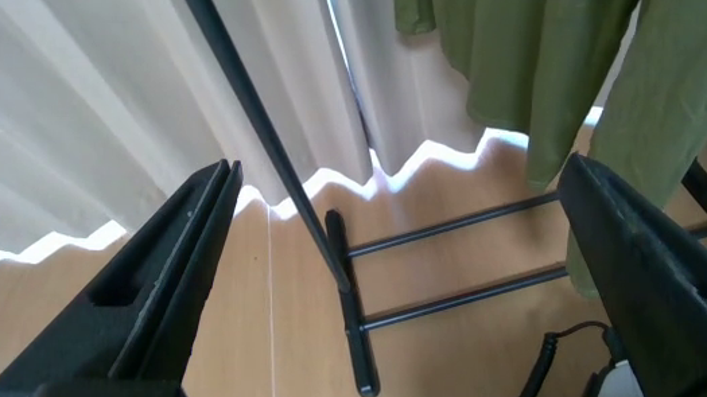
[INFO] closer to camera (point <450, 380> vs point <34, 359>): point <34, 359>
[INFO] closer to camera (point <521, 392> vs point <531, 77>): point <531, 77>
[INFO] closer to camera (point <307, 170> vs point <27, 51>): point <27, 51>
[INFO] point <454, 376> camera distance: 784 mm
